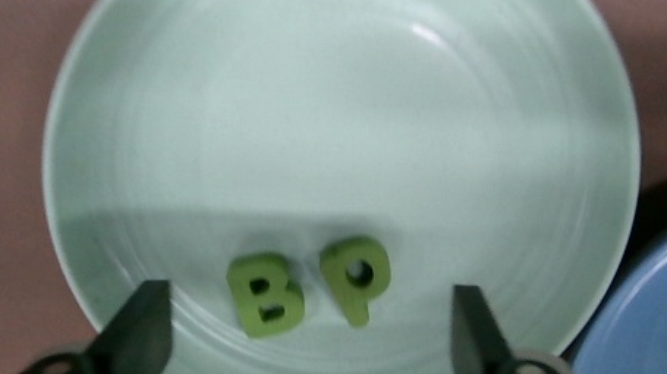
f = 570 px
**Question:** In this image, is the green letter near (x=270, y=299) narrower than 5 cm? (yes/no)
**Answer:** yes

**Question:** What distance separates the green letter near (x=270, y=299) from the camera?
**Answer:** I'd estimate 0.209 m.

